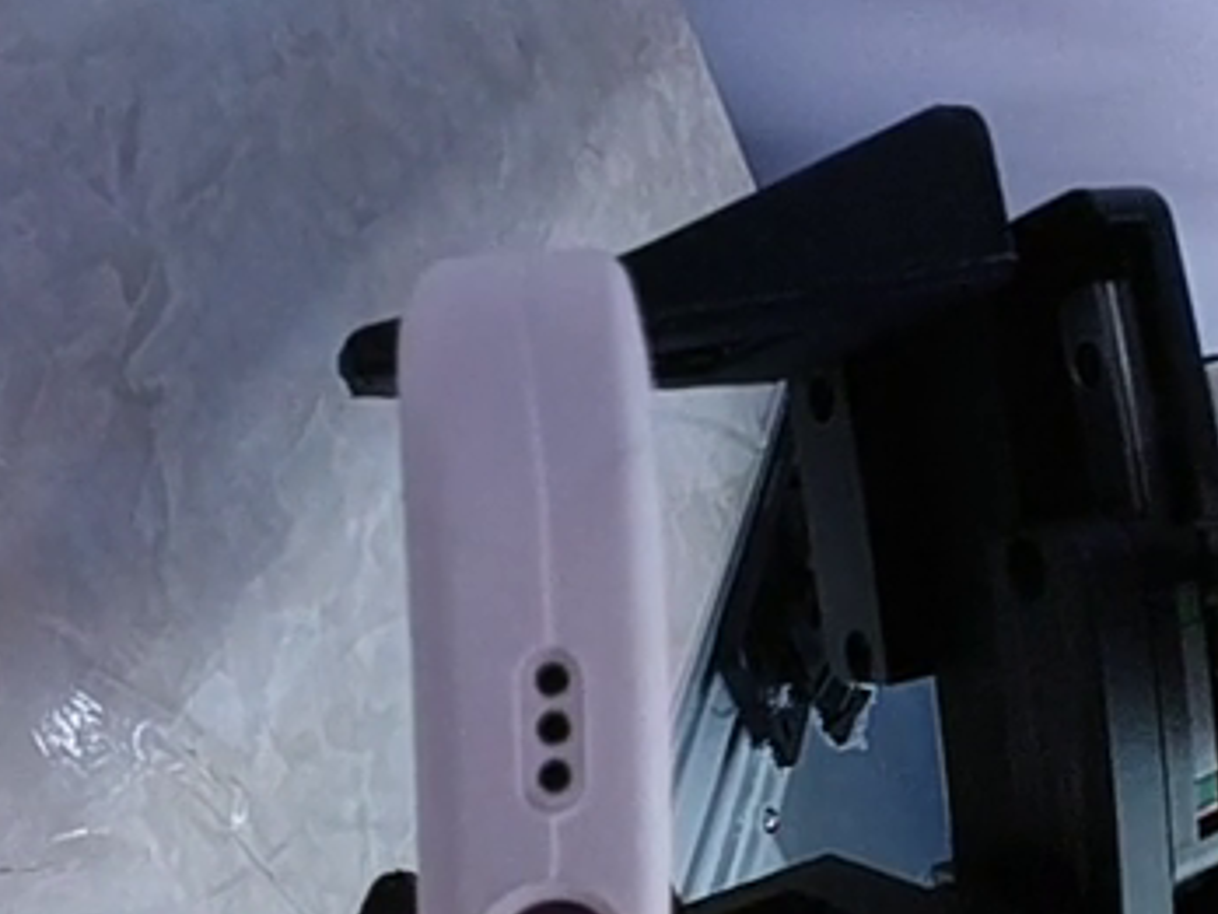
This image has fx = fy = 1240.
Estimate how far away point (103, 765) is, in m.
0.199
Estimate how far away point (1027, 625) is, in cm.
14.1
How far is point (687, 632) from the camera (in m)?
0.412
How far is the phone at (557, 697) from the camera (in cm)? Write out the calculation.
True size ≈ 1.2 cm
Opposite edges: (415, 701), (671, 694)
Size in the image = √((671 − 415)² + (701 − 694)²) = 256 px
Distance = focal length × true size ÷ size in the image = 1240 × 1.2 ÷ 256 = 5.8 cm
